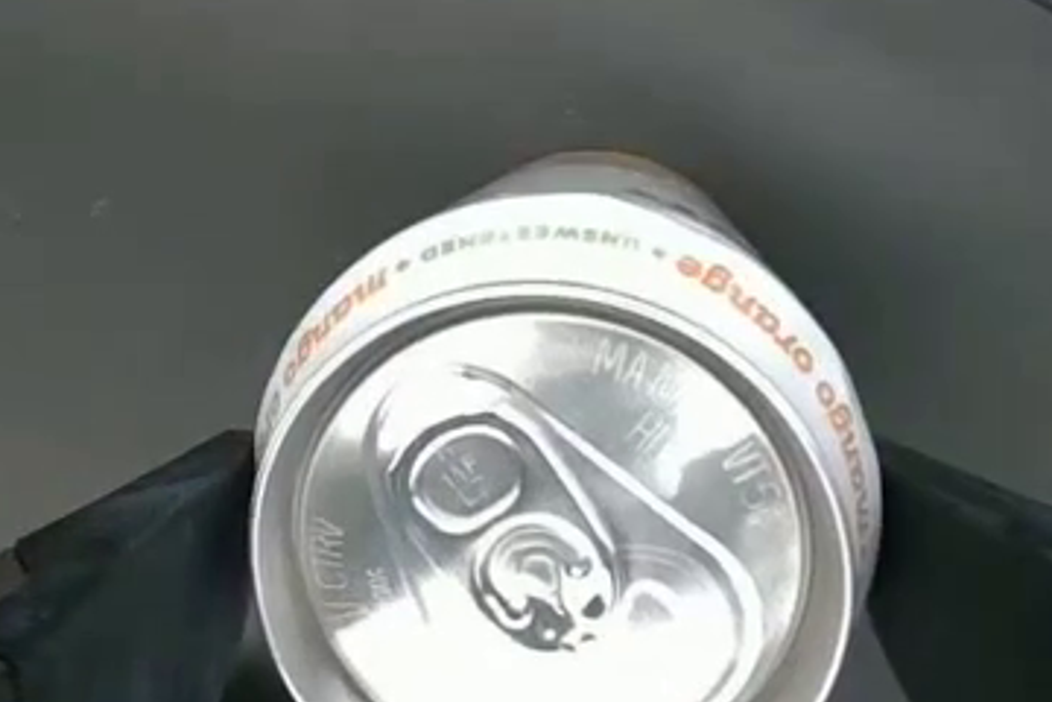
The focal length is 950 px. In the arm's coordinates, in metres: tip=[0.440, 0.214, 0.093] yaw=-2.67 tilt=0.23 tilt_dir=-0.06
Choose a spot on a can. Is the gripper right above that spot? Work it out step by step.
Can: at (565, 510)
Where the gripper would land: (560, 460)
Gap right in the image ≈ 0.003 m
Gap up in the image ≈ 0.003 m
Image right, in the arm's axes = (cos(yaw), sin(yaw)) = (cos(-2.67), sin(-2.67)) = (-0.891, -0.454)
Image up, in the arm's axes = (-sin(yaw), cos(yaw)) = (0.454, -0.891)
Move = gap right × image right + gap up × image up = 0.003 × (-0.891, -0.454) + 0.003 × (0.454, -0.891) = (-0.001, -0.004) m
New position = tip + move = (0.440, 0.214) + (-0.001, -0.004) = (0.439, 0.210) m
Length of the move = √((-0.001)² + (-0.004)²) = 0.004 m
Lined up (within 0.02 m)? 0.004 < 0.02, so yes
